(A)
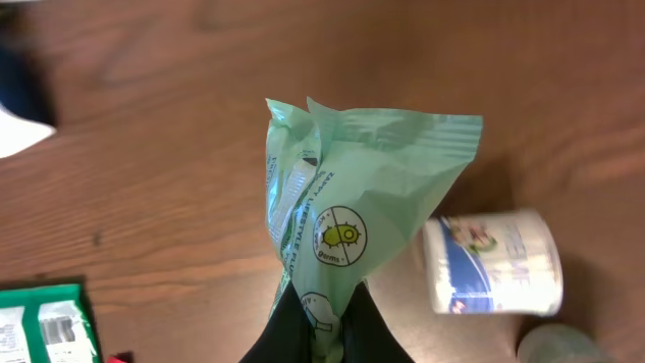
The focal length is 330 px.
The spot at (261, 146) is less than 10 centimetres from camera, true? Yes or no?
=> No
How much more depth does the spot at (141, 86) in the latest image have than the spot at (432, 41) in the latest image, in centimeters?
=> 4.9 centimetres
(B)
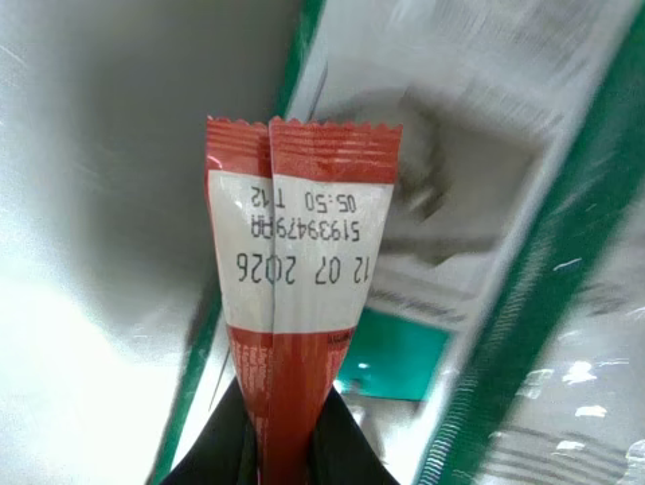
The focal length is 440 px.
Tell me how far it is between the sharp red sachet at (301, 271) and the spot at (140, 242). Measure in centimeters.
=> 5.1 centimetres
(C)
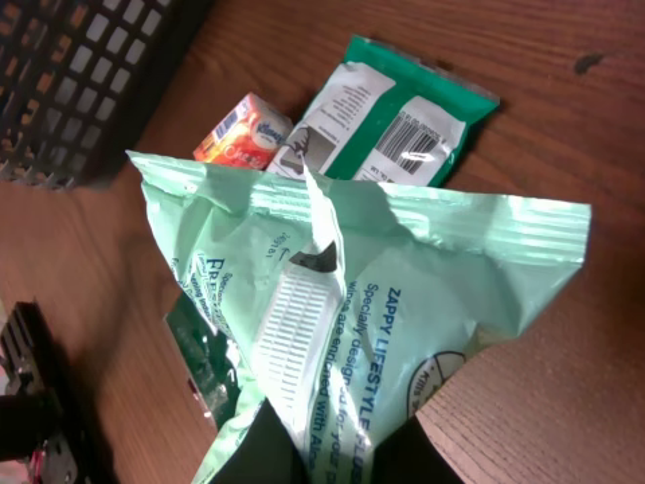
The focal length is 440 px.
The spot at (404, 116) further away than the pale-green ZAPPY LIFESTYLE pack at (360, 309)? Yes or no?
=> Yes
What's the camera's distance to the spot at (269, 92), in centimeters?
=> 41.0 centimetres
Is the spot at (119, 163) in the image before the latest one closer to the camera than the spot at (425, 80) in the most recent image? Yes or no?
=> Yes
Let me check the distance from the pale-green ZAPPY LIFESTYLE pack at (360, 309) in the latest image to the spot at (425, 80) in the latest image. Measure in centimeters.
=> 25.9 centimetres
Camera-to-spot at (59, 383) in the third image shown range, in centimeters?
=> 48.8 centimetres
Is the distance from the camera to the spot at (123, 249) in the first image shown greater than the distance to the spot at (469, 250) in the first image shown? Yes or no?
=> Yes
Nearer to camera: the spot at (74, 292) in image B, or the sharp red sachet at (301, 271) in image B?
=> The sharp red sachet at (301, 271) in image B
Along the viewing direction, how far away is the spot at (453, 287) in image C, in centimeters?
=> 8.2 centimetres
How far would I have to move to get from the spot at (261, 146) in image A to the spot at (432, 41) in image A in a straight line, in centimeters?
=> 18.7 centimetres
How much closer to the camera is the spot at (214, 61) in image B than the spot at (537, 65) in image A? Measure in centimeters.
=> 18.9 centimetres
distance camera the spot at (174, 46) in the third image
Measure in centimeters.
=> 51.0 centimetres
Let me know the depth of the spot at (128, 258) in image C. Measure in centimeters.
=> 48.7 centimetres
